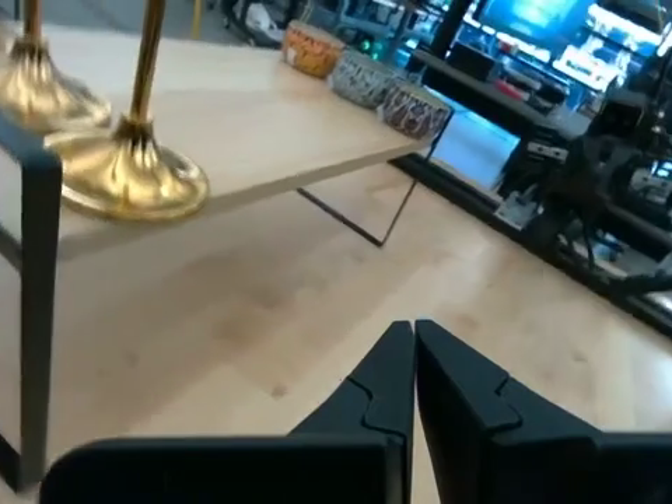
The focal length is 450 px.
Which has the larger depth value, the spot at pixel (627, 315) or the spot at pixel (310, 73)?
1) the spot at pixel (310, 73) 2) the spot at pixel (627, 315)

2)

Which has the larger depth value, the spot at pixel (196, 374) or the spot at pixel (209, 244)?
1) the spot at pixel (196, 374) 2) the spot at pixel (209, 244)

2)

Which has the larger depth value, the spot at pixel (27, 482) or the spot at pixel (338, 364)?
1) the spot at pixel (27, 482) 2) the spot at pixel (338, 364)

2)

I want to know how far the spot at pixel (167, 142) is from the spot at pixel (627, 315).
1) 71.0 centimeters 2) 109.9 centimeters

1)

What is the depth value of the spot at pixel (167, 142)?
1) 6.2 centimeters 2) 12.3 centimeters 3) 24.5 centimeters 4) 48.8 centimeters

3)

